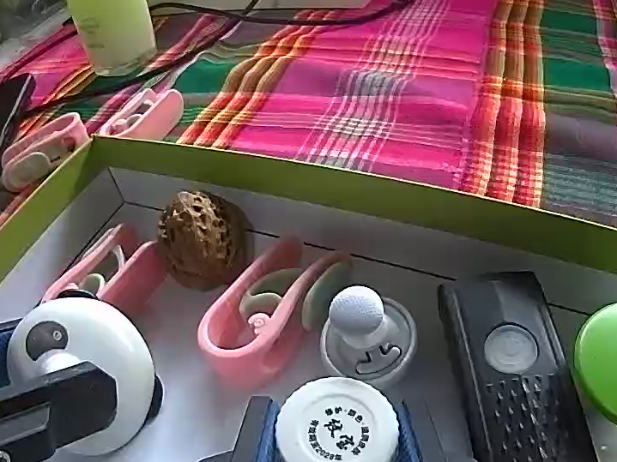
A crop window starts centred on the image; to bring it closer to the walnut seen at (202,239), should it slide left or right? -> left
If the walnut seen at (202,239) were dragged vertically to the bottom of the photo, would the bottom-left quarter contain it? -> yes
